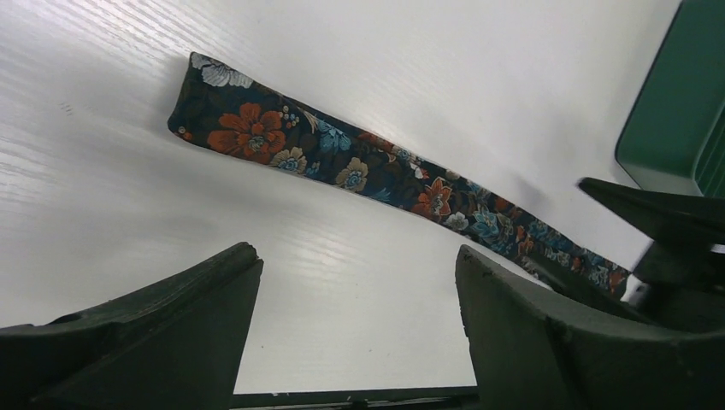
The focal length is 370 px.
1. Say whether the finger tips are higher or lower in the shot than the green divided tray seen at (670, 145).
lower
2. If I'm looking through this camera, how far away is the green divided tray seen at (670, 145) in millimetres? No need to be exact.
approx. 414 millimetres
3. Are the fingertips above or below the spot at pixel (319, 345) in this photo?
above
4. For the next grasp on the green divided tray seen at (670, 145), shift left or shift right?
right
